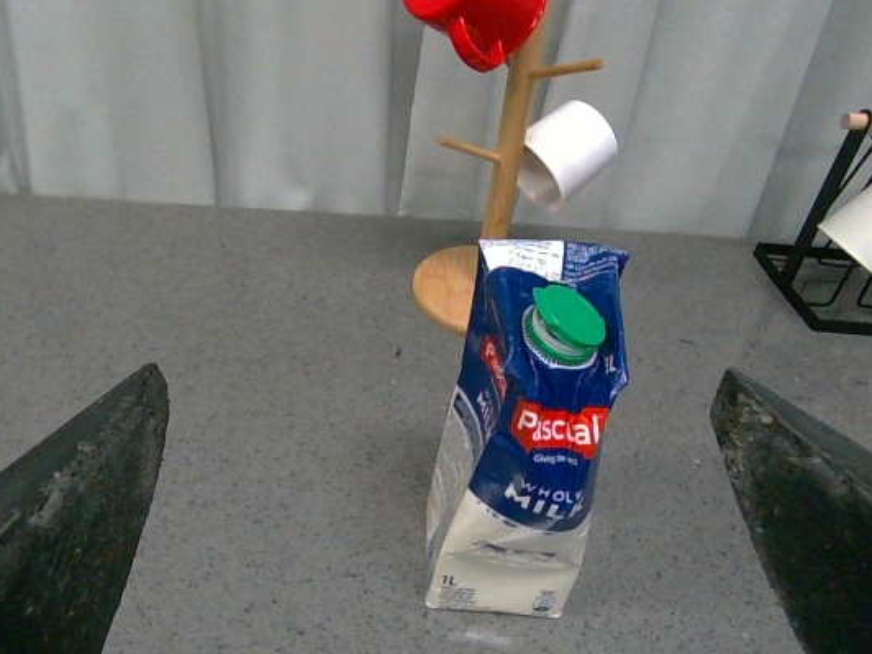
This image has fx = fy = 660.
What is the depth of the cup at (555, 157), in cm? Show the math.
Real size ≈ 8.6 cm
Edge pixels: (522, 189), (601, 115)
Apparent size = √((601 - 522)² + (189 - 115)²) = 108 px
Depth = focal length · real size / apparent size = 660 · 8.6 / 108 = 52.6 cm
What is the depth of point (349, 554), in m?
0.378
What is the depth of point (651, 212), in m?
0.711
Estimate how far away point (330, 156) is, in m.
0.679
